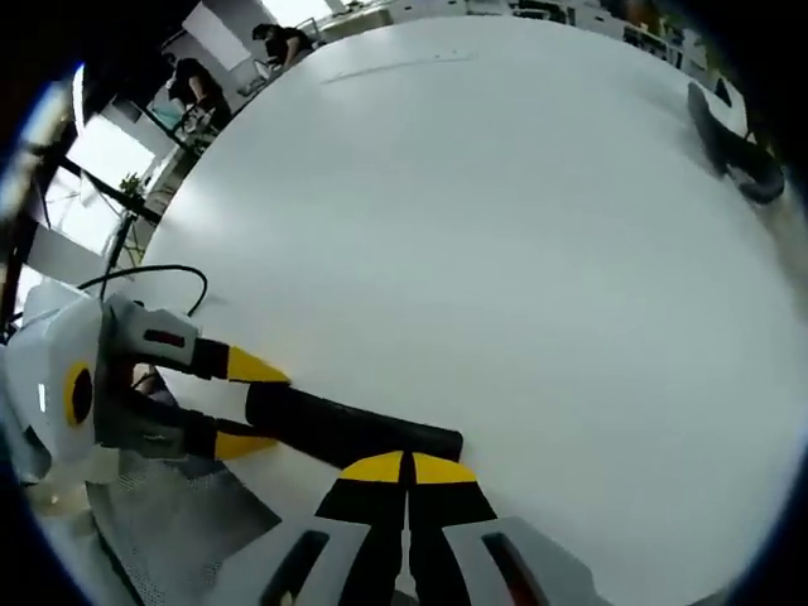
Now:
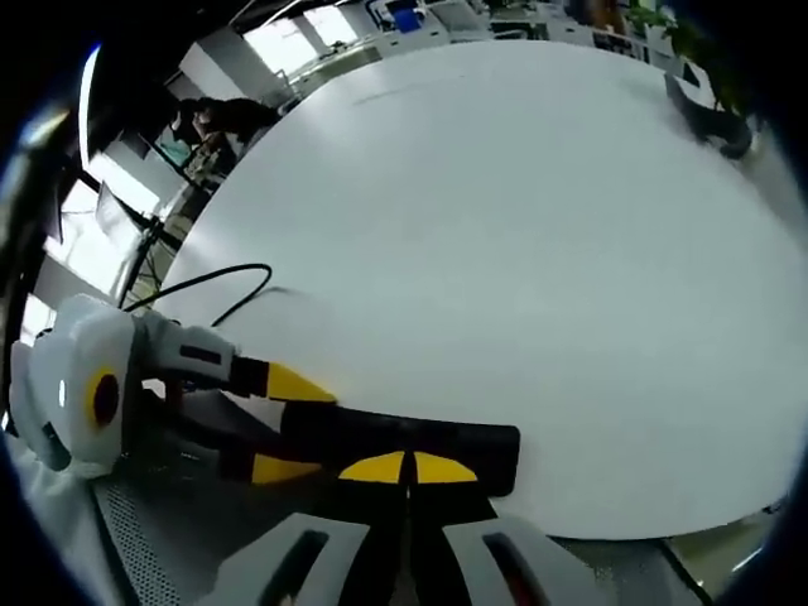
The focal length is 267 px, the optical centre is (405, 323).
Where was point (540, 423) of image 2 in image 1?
hidden
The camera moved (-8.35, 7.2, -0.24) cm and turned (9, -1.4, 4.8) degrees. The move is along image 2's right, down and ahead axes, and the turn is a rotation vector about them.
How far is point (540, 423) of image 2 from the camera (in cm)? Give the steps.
Match in image 1: hidden, so can't triangulate
Depth: about 12.2 cm
